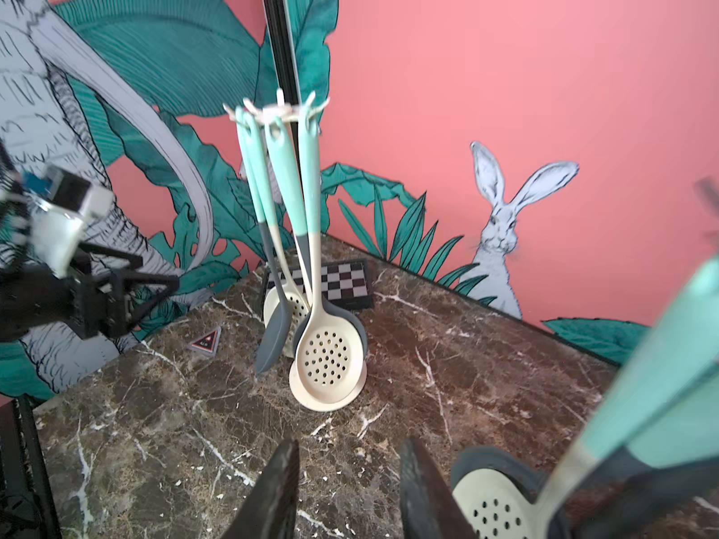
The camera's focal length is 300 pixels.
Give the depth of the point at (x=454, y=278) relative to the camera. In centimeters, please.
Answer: Roughly 70.7 cm
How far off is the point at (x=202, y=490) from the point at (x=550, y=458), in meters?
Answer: Roughly 0.483 m
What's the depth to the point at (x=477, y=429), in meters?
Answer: Roughly 0.454 m
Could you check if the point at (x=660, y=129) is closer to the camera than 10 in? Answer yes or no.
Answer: No
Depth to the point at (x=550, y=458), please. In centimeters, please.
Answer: Roughly 42.0 cm
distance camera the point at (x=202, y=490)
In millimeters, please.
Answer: Roughly 403 mm
